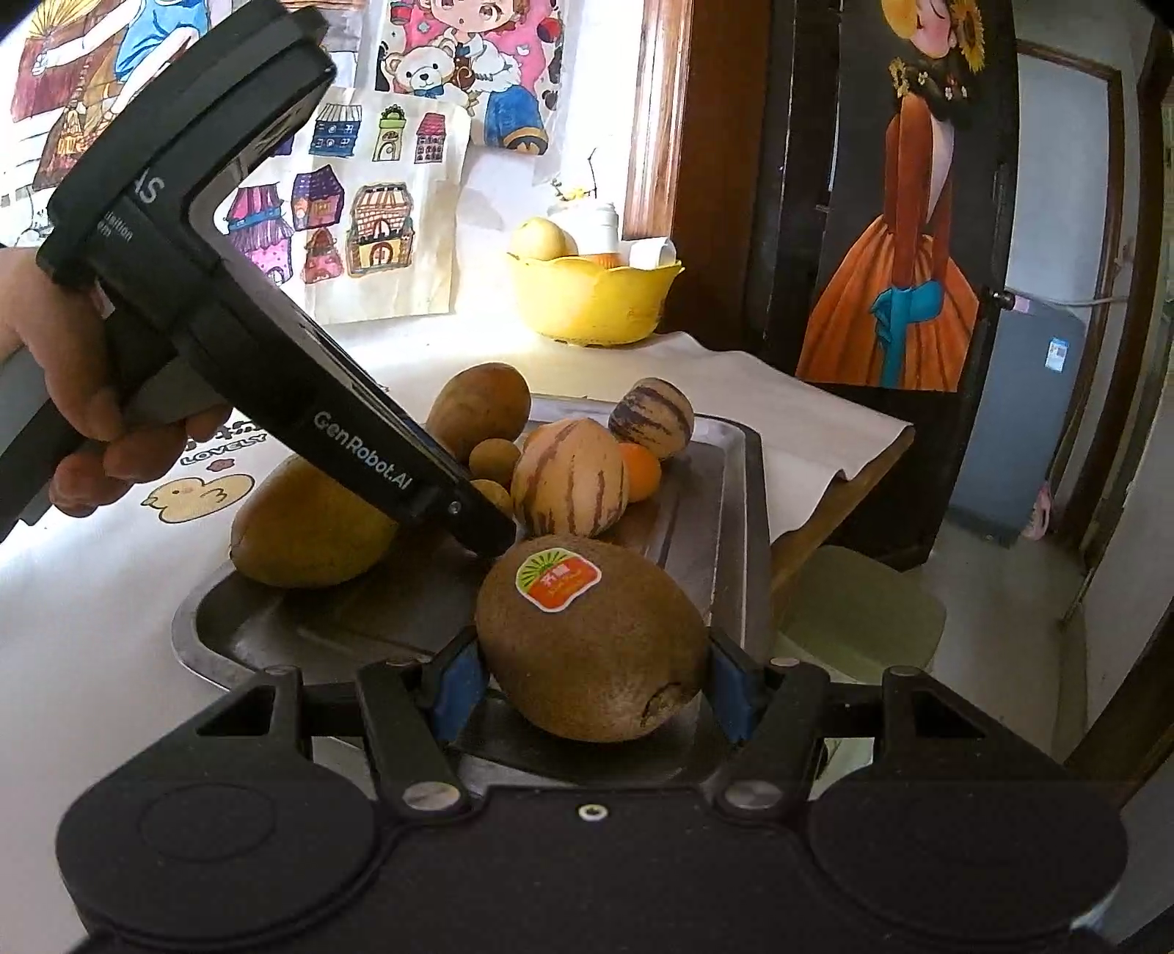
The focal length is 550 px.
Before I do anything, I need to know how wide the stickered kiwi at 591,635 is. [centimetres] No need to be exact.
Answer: 5
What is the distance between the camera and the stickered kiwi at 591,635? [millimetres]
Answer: 109
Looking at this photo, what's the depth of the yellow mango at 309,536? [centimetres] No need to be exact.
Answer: 18
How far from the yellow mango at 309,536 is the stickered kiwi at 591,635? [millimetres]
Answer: 120
